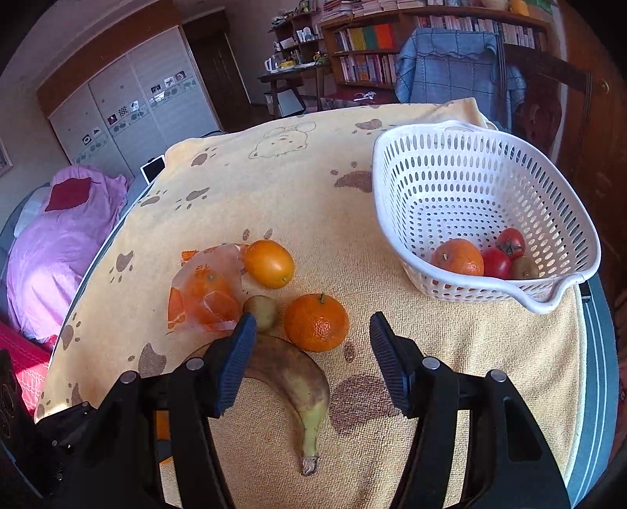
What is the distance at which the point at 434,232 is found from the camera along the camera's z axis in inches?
7.47

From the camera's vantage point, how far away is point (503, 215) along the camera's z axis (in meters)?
0.18

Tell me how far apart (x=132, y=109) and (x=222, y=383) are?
3.88 meters

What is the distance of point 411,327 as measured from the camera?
0.490 feet

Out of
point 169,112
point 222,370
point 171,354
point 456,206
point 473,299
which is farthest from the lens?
point 169,112

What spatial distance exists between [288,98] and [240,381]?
320.2 cm

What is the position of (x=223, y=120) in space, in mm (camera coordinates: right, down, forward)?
(-1478, -2299, 3409)

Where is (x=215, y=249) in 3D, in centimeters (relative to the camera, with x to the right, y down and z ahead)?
(-7.8, -0.6, 18.7)

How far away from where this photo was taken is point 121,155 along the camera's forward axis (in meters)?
2.49

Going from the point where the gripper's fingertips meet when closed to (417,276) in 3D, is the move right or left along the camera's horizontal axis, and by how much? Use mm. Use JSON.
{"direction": "right", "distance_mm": 59}

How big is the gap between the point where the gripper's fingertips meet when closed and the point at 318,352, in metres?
0.03

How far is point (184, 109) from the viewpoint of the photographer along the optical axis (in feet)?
8.62

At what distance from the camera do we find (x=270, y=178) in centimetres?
29.9

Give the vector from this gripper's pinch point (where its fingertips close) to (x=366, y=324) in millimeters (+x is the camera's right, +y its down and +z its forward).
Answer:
(38, 10, 31)

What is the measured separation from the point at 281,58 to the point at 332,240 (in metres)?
2.81

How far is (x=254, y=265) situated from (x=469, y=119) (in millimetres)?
393

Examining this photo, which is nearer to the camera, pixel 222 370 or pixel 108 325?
pixel 222 370

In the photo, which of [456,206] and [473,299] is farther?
[456,206]

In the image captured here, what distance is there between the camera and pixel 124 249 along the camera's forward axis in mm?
307

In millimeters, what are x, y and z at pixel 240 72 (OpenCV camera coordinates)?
(-1483, -3879, 3827)

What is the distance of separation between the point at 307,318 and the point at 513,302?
0.16 meters

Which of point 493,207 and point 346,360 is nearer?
point 346,360

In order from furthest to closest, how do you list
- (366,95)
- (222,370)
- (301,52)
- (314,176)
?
(301,52)
(366,95)
(314,176)
(222,370)

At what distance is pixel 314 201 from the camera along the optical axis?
24.9 cm

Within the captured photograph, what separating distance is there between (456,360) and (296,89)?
3224mm

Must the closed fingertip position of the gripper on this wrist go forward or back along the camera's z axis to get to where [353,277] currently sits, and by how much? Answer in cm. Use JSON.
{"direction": "forward", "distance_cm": 5.6}

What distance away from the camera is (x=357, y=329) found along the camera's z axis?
0.523ft
